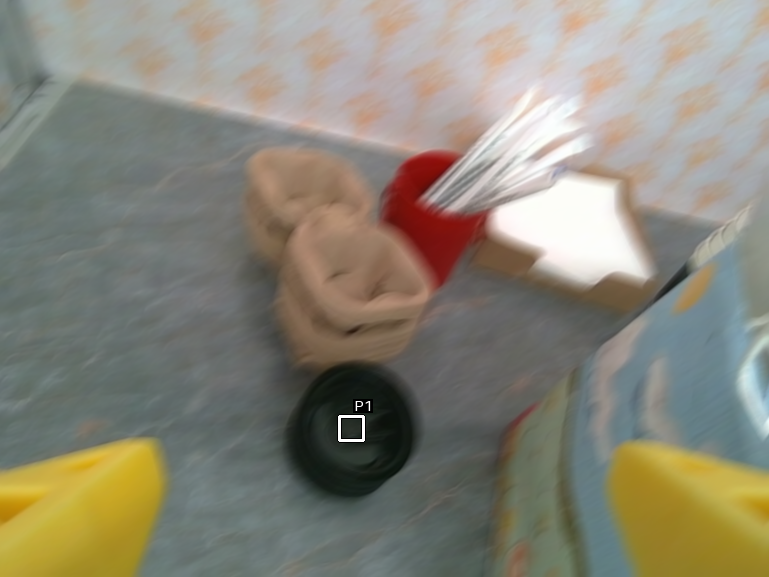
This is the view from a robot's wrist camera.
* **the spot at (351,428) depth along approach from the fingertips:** 8.1 inches
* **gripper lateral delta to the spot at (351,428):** left: 1.0 inches
